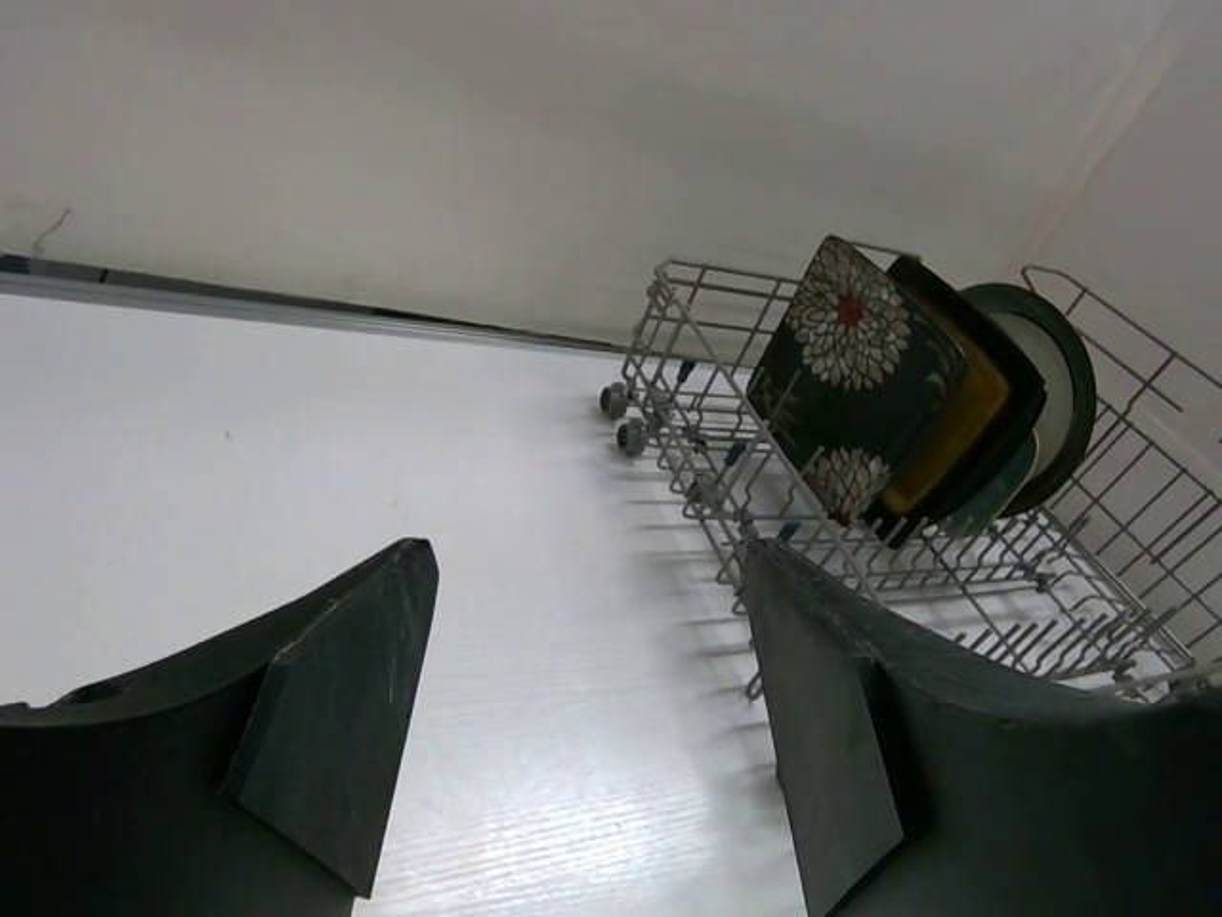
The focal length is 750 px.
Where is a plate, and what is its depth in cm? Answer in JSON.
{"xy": [860, 373], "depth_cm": 63.5}
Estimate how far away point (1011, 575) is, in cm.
75.5
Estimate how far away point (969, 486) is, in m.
0.604
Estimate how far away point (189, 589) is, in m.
0.451
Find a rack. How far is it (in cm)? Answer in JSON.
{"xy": [1089, 591], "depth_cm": 79.4}
